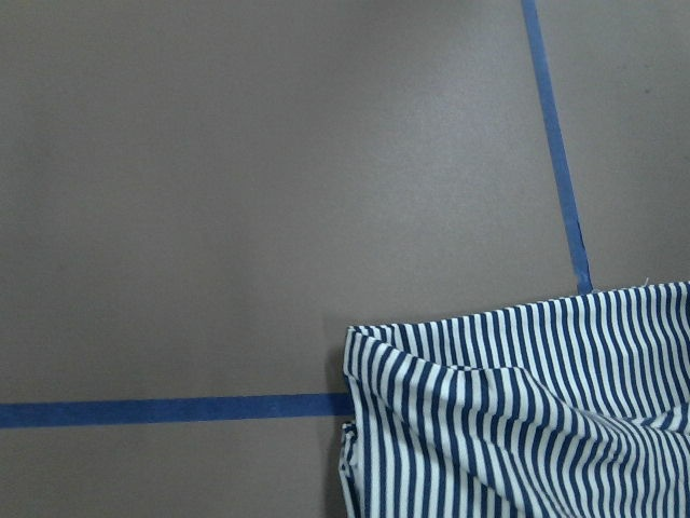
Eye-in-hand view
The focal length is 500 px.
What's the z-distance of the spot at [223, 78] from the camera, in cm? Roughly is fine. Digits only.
28
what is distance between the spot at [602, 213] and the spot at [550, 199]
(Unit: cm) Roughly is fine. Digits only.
3
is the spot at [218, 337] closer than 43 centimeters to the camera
Yes
